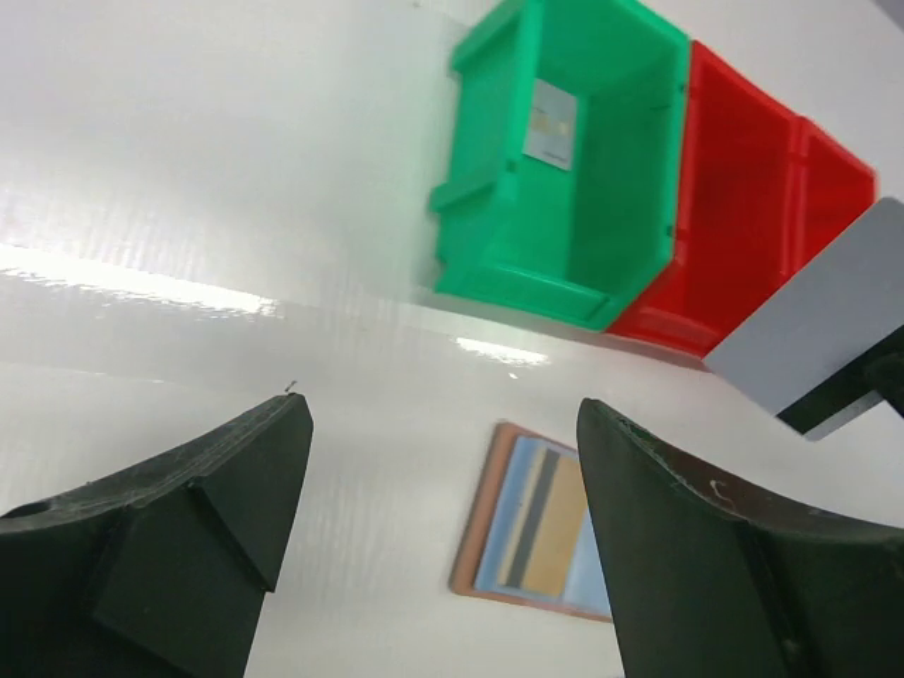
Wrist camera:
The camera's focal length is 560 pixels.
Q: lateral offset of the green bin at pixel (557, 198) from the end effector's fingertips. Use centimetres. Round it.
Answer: Roughly 7 centimetres to the right for the green bin at pixel (557, 198).
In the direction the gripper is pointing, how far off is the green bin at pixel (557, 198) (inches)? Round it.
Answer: 9 inches from the fingertips.
